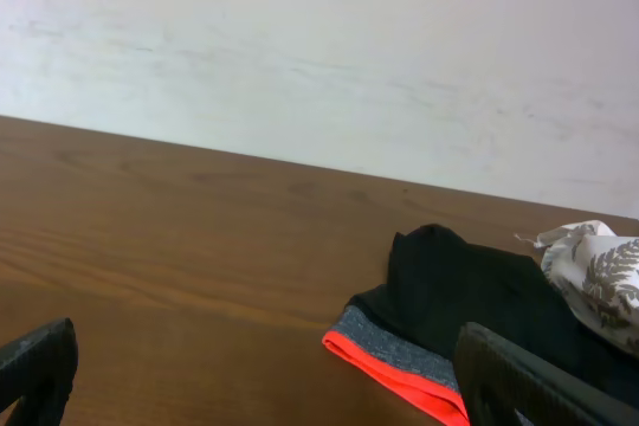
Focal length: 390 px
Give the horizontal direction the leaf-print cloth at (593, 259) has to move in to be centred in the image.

left

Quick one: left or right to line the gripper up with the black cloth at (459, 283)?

right

